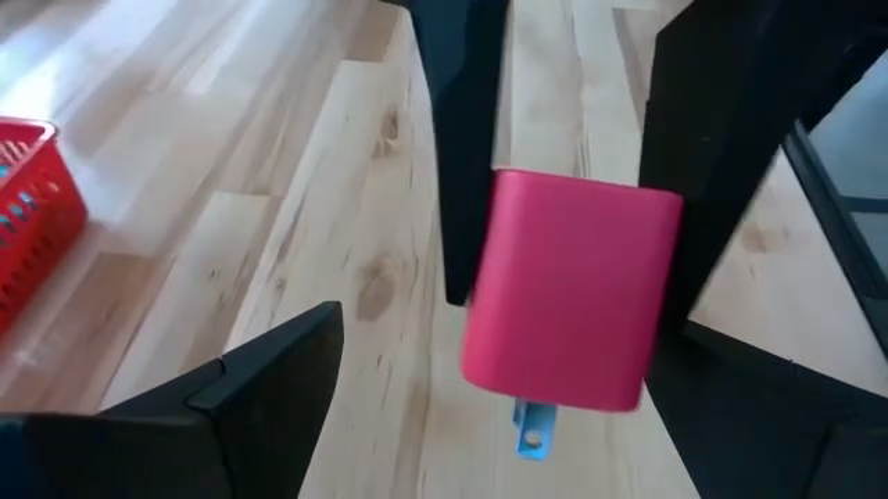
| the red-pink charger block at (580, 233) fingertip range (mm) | 45 |
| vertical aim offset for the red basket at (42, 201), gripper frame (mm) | up 5 |
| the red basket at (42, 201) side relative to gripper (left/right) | left |
